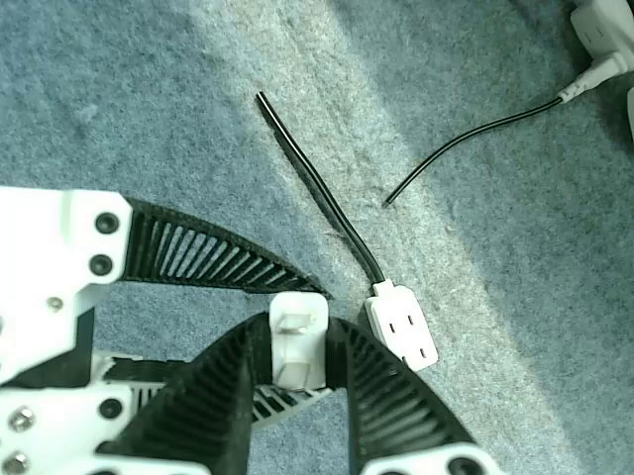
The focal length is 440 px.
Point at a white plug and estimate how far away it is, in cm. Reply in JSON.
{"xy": [394, 312], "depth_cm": 26.0}
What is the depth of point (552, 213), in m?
0.291
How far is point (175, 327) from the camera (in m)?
0.257
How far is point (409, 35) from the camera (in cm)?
26.3
